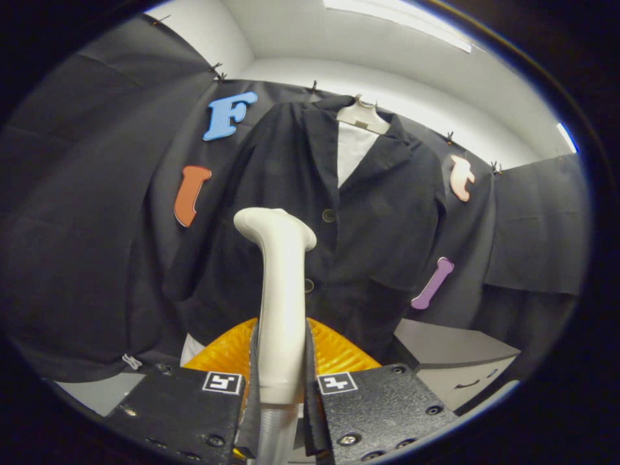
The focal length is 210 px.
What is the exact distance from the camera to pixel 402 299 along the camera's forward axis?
0.287m

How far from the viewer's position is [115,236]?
51.9 cm

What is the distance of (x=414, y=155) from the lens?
0.352 meters

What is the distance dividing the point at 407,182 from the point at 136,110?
1005mm

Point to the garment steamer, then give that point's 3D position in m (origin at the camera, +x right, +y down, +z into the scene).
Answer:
(280,290), at (-0.018, 0.041, 0.124)

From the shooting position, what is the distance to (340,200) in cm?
31.0

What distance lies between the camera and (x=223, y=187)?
0.318m

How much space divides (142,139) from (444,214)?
97.8 centimetres

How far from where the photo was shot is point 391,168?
12.86 inches

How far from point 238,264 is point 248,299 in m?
0.061

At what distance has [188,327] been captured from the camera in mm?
263

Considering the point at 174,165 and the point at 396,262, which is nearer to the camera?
the point at 396,262

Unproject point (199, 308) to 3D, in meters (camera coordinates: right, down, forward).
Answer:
(-0.168, 0.136, 0.269)

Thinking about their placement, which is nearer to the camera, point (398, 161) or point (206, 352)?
point (206, 352)

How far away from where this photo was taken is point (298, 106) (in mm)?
354

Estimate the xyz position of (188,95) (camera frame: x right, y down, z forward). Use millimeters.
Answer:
(-520, -727, 607)

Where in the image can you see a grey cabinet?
(457, 361)

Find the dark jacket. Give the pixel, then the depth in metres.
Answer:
(376, 220), 0.311 metres

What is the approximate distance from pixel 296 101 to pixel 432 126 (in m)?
0.808

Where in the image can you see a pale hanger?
(361,115)

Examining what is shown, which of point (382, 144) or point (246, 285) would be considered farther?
point (382, 144)
